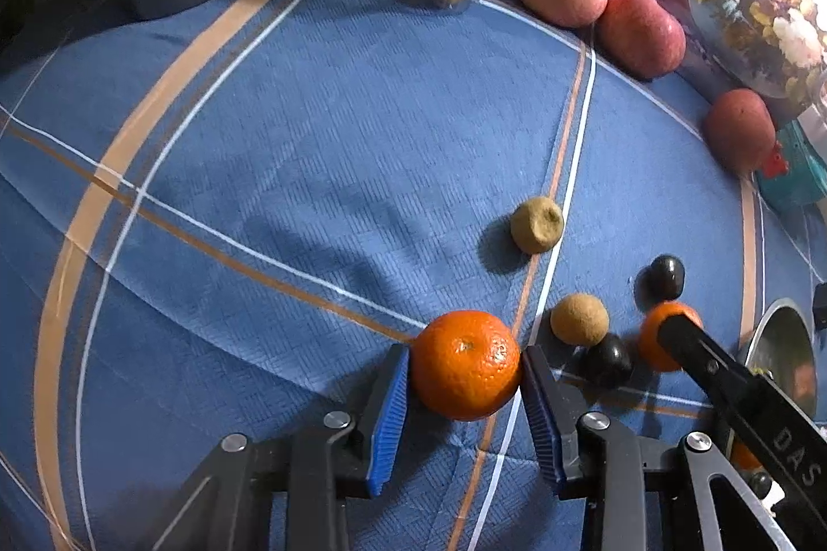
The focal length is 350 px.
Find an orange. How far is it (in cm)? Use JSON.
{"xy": [466, 373], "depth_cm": 10.7}
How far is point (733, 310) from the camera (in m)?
0.215
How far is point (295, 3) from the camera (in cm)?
16.2
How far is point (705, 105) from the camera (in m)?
0.282
